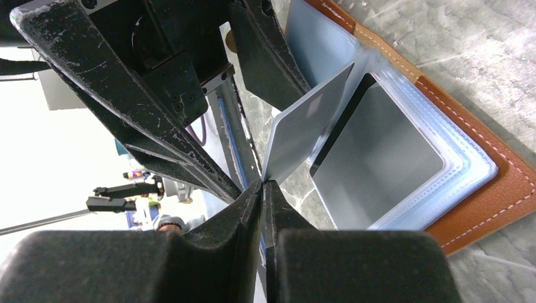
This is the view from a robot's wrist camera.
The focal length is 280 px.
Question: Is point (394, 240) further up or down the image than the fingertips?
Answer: In the image, point (394, 240) appears further down.

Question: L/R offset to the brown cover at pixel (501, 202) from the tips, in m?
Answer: Centering the tool tip on the brown cover at pixel (501, 202) calls for a sideways translation of 0.082 m to the right.

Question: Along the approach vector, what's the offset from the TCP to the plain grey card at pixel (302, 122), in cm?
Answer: Along the tool axis, the plain grey card at pixel (302, 122) sits beyond the tool tip by 1.4 cm.

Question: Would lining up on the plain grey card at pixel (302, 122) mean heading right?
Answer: yep

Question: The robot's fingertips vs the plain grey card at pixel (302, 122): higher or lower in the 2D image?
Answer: The robot's fingertips are lower in the 2D image.

